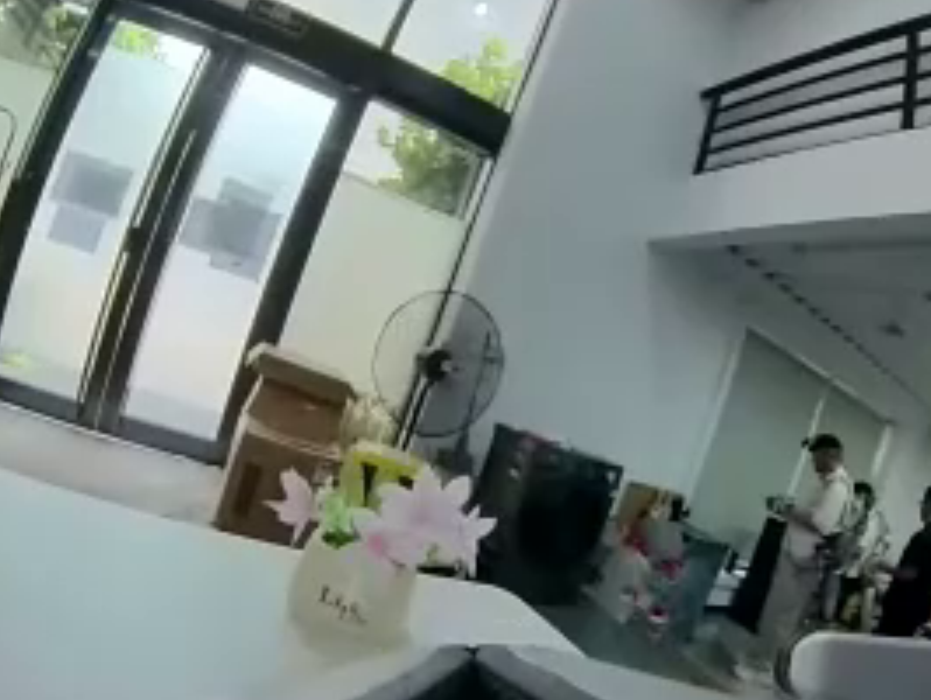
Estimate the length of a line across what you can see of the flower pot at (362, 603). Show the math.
Physical size ≈ 11.5 cm
Edges: (296, 577), (412, 604)
Apparent size = √((412 − 296)² + (604 − 577)²) = 119 px
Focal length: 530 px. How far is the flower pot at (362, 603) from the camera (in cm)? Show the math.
Depth = focal length × physical size ÷ apparent size = 530 × 11.5 ÷ 119 = 51.2 cm
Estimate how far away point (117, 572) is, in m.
0.43
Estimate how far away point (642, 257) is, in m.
3.51
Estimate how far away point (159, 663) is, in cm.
34.2
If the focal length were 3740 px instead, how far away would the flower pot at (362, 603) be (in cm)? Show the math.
Depth = focal length × physical size ÷ apparent size = 3740 × 11.5 ÷ 119 = 361.4 cm
